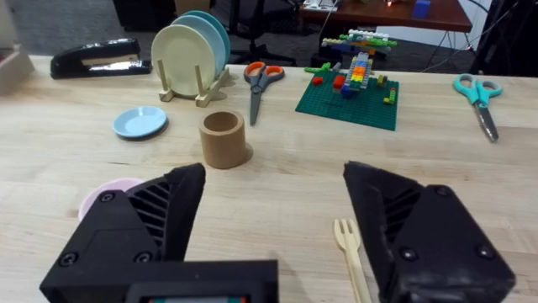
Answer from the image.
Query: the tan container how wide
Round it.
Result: 6 cm or so.
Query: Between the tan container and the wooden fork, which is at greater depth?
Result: The tan container.
